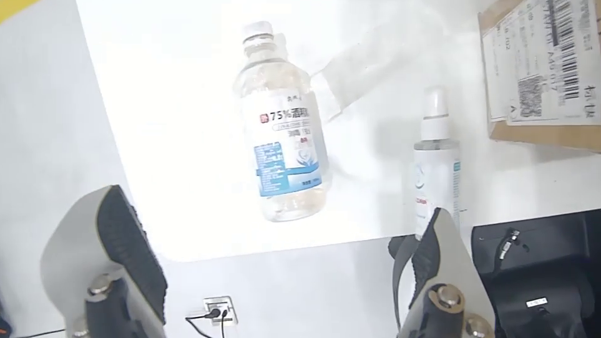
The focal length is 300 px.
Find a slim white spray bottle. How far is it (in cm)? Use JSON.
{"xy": [437, 157], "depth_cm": 25.6}
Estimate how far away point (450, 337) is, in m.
0.074
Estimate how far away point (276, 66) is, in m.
0.256
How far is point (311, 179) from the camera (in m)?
0.269
